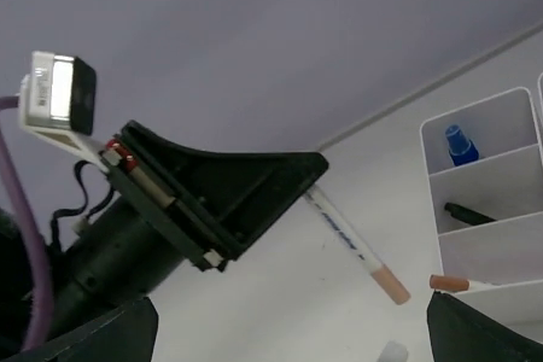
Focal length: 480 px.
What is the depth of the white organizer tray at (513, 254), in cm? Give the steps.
Physical size: about 18.8 cm
Opposite edges: (468, 106), (520, 321)
Apparent size = sqrt((520 - 468)^2 + (321 - 106)^2) = 221 px
Distance from the camera = focal length * physical size / apparent size = 480 * 18.8 / 221 = 40.8 cm
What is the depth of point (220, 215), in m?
0.276
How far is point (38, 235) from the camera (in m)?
0.255
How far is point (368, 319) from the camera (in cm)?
51.7
